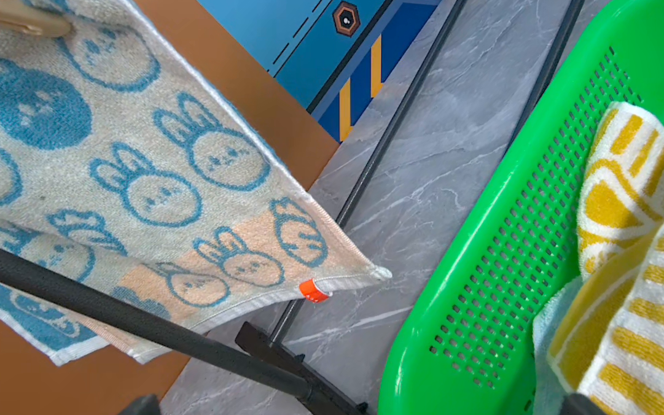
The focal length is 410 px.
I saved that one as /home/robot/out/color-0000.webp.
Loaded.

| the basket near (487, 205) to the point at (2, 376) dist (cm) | 56 |
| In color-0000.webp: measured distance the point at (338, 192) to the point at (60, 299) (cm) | 36 |
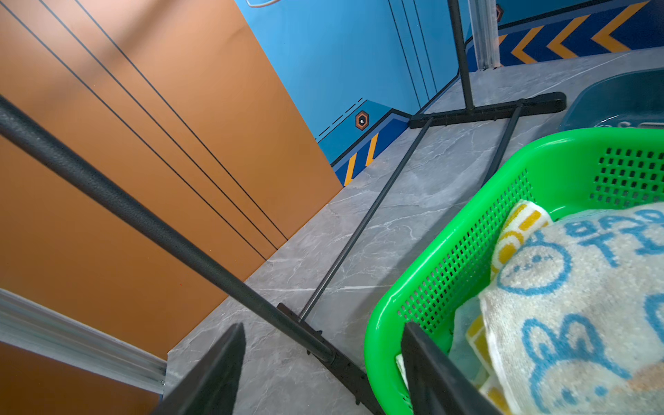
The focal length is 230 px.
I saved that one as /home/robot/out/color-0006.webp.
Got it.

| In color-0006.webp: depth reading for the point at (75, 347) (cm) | 44 |
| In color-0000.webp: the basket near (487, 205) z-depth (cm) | 27 |
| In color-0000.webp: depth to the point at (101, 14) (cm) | 19 |
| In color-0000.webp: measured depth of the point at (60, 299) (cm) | 27 |
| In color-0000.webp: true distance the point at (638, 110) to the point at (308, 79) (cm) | 42 |
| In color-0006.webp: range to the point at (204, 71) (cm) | 43 |
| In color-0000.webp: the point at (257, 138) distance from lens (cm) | 23 |
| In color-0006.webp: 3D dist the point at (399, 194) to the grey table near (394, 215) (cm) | 6 |
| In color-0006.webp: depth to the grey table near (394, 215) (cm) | 48 |
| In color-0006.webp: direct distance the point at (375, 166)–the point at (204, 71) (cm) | 44 |
